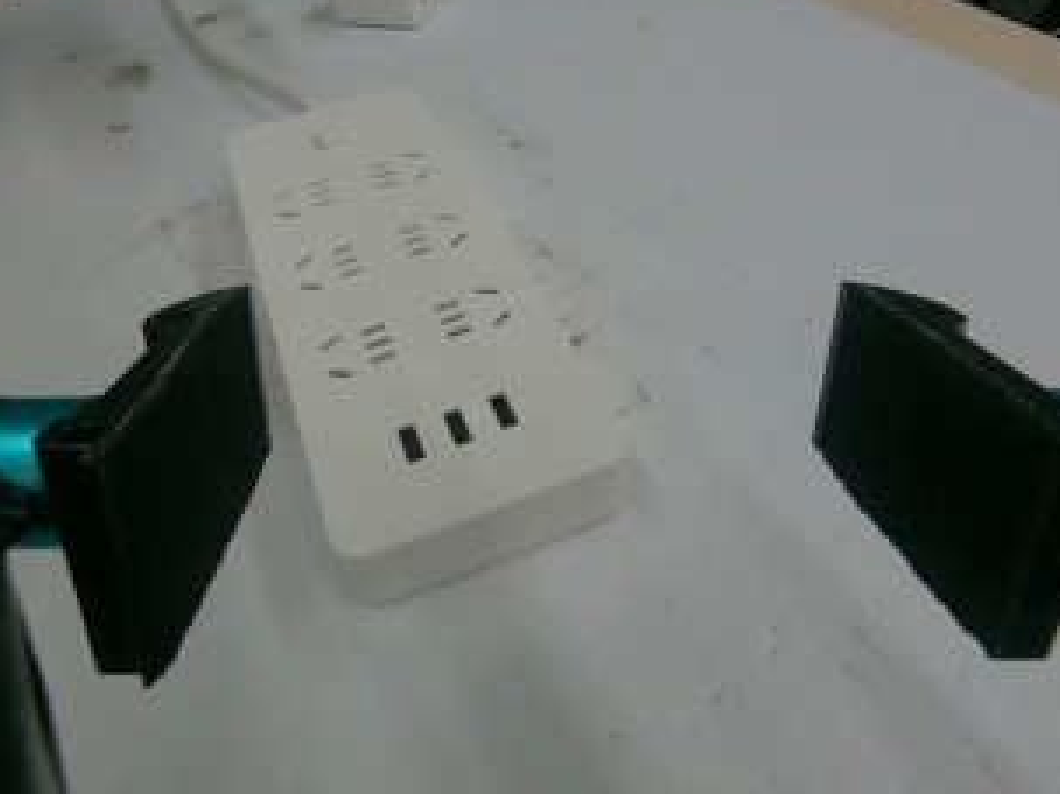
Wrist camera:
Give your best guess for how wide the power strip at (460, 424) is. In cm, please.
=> 8.3 cm.
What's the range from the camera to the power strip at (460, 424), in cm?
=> 21.7 cm.
